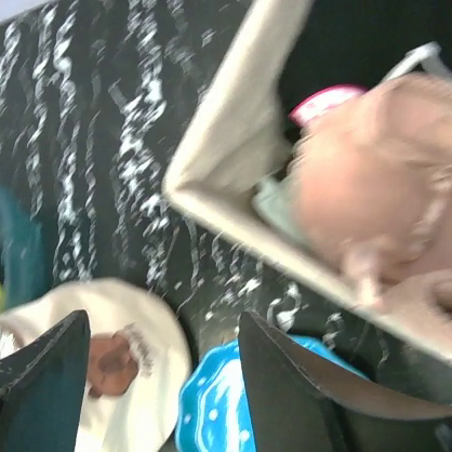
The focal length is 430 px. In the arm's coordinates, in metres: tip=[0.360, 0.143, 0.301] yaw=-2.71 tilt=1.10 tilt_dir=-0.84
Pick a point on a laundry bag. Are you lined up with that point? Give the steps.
Laundry bag: pixel (233, 145)
Where the gripper would land if it went straight down: (316, 324)
Gap right in the image ≈ -0.021 m
Gap up in the image ≈ 0.122 m
Image right, in the arm's axes = (cos(yaw), sin(yaw)) = (cos(-2.71), sin(-2.71)) = (-0.908, -0.418)
Image up, in the arm's axes = (-sin(yaw), cos(yaw)) = (0.418, -0.908)
Move = gap right · image right + gap up · image up = -0.021 · (-0.908, -0.418) + 0.122 · (0.418, -0.908) = (0.070, -0.102) m
Target = tip + move = (0.360, 0.143) + (0.070, -0.102) = (0.430, 0.041) m
Length of the move = √(0.070² + (-0.102)²) = 0.124 m
Lined up (within 0.02 m)? 0.124 ≥ 0.02, so no
